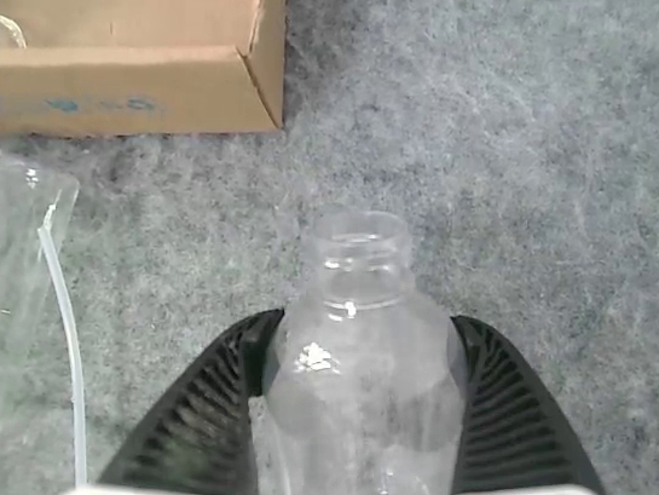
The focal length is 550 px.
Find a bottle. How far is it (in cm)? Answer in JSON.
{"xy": [366, 373], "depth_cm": 11.7}
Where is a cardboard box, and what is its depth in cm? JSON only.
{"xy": [97, 78], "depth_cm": 14.5}
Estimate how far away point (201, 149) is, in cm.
19.2
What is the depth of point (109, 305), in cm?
18.7
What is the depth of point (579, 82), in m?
0.190
